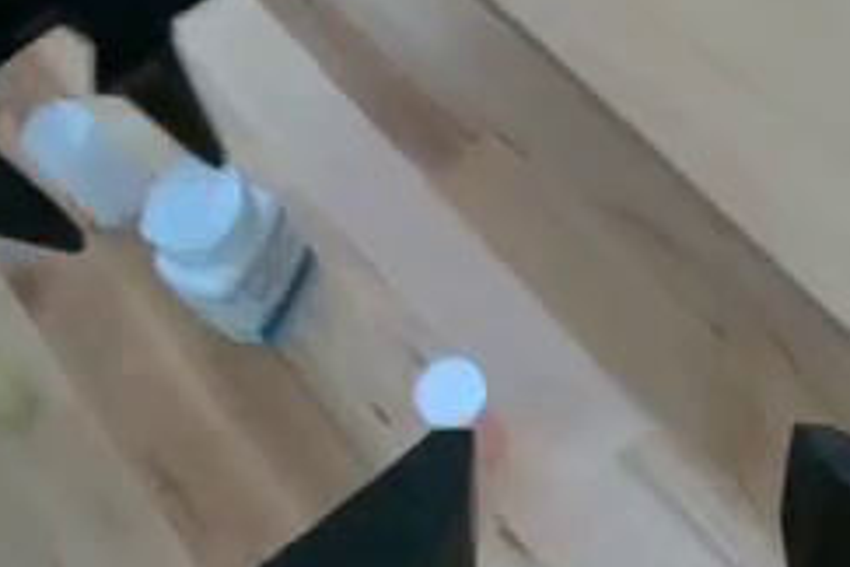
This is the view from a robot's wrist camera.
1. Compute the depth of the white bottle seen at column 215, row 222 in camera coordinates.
approx. 41.9 centimeters
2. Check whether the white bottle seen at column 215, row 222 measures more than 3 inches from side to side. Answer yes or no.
no
